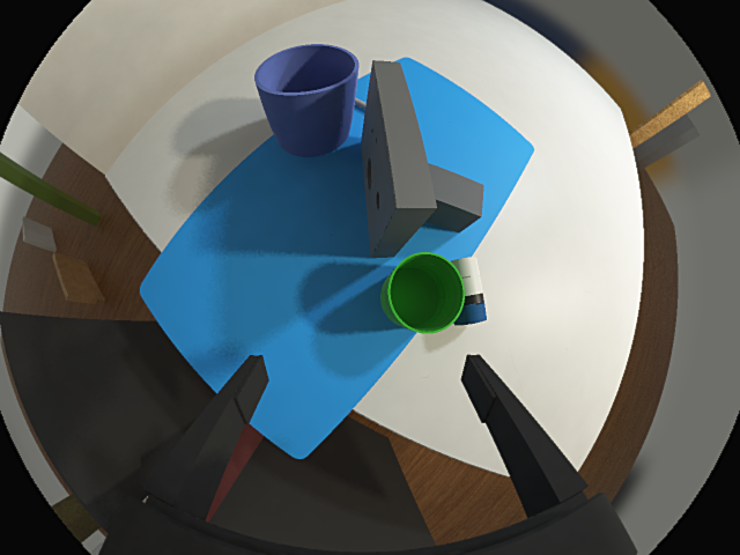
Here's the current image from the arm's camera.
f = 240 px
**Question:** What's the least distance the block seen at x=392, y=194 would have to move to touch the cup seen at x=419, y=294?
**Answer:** 11 mm

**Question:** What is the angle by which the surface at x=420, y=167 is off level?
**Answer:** 0 degrees

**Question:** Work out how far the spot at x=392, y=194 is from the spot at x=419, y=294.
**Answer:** 123 mm

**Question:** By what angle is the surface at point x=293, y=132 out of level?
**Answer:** 88 degrees

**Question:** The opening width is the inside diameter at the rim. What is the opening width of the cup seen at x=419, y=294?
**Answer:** 60 mm

